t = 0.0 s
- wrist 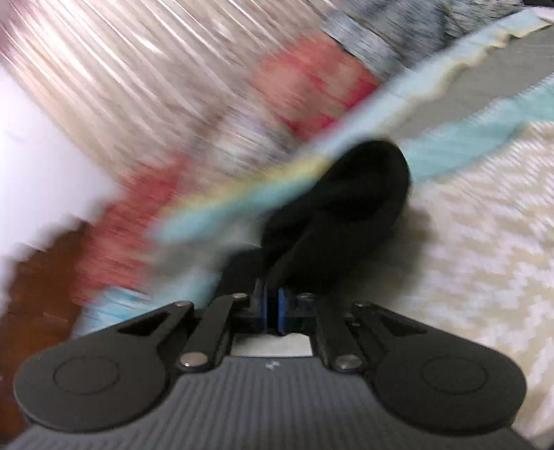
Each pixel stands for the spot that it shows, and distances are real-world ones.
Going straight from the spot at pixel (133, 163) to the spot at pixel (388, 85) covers 144.2 centimetres.
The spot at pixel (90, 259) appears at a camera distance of 98.8 centimetres.
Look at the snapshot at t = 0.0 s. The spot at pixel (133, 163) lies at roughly 138.5 centimetres from the camera.
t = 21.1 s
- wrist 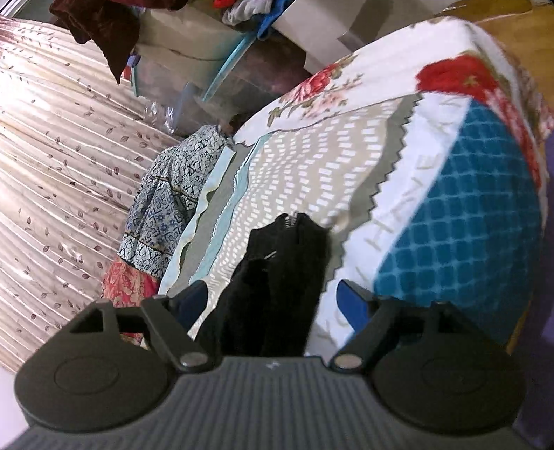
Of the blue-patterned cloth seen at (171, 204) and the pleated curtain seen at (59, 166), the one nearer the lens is the blue-patterned cloth.
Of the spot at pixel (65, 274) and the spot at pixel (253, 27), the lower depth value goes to the spot at pixel (253, 27).
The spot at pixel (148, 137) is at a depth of 117.9 centimetres.
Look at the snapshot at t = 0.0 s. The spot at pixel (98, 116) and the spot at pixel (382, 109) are 149.8 centimetres apart.
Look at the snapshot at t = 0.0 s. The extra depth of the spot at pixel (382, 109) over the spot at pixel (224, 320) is 37.7 centimetres.
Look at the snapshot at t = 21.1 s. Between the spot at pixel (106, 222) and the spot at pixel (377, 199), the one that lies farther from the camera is the spot at pixel (106, 222).
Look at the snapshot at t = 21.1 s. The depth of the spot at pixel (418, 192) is 11.8 centimetres.
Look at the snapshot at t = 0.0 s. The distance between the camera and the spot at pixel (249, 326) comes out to 8.9 centimetres.
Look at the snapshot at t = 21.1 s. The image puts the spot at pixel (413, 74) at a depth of 15.6 centimetres.
